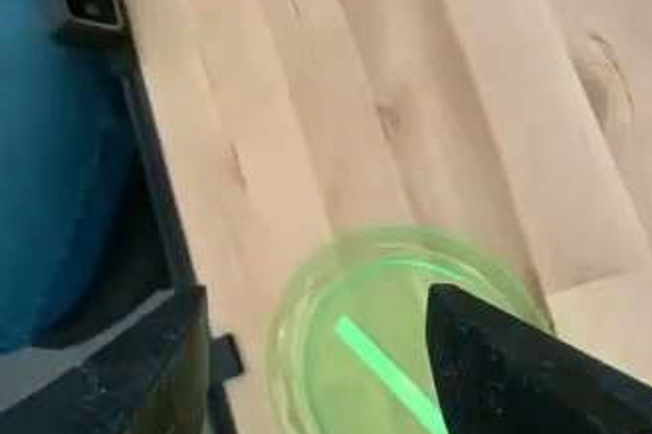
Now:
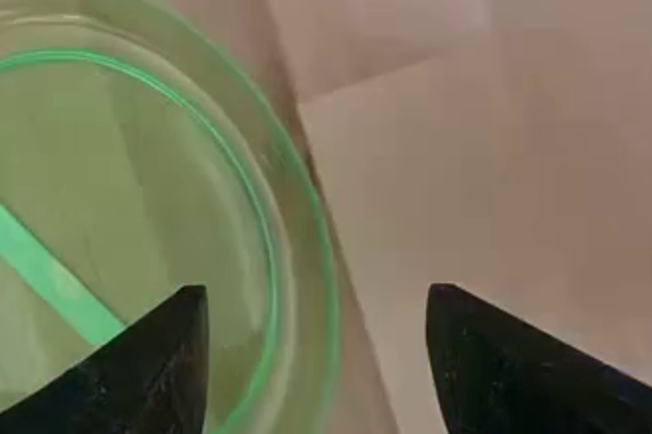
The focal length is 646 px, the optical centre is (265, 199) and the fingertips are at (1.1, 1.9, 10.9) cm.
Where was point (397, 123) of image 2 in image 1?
[602, 310]
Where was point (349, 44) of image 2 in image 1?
[573, 266]
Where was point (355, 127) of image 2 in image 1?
[578, 313]
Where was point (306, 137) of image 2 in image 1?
[550, 316]
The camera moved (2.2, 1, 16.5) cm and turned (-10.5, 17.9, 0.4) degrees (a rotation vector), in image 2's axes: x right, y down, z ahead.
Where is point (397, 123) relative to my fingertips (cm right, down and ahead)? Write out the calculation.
Match in image 1: (602, 310)
Lens distortion: small
Without the rotation = (602, 310) rotated by (10.5, -17.9, -0.4) degrees = (372, 183)
Parallax in y = 183 - 123 = 60 px
Pixels from centre = 183 - 199 = -16 px
Depth = (focal length × move down - pixels from centre × move ahead) / parallax = (646 × 1 - (-16) × 16.5) / 60 = (646 - (-264)) / 60 = 910 / 60 = 15.2 cm
Right of the camera = (x - centre x) × depth / focal length = (397 - 265) × 15.2 / 646 = 3.1 cm
Down from the camera = (y - centre y) × depth / focal length = (123 - 199) × 15.2 / 646 = -1.8 cm
Offset = (right, down, depth) - fingertips = (3.1, -1.8, 15.2) - (1.1, 1.9, 10.9) = (2.0, -3.7, 4.3) cm
Between the fingers? no
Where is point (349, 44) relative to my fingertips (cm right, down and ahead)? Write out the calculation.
Match in image 1: (573, 266)
Lens distortion: small
Without the rotation = (573, 266) rotated by (10.5, -17.9, -0.4) degrees = (350, 144)
Parallax in y = 144 - 44 = 100 px
Pixels from centre = 144 - 199 = -55 px
Depth = (focal length × move down - pixels from centre × move ahead) / parallax = (646 × 1 - (-55) × 16.5) / 100 = (646 - (-907.5)) / 100 = 1553.5 / 100 = 15.5 cm
Right of the camera = (x - centre x) × depth / focal length = (349 - 265) × 15.5 / 646 = 2.0 cm
Down from the camera = (y - centre y) × depth / focal length = (44 - 199) × 15.5 / 646 = -3.7 cm
Offset = (right, down, depth) - fingertips = (2.0, -3.7, 15.5) - (1.1, 1.9, 10.9) = (0.9, -5.6, 4.6) cm
Between the fingers? no
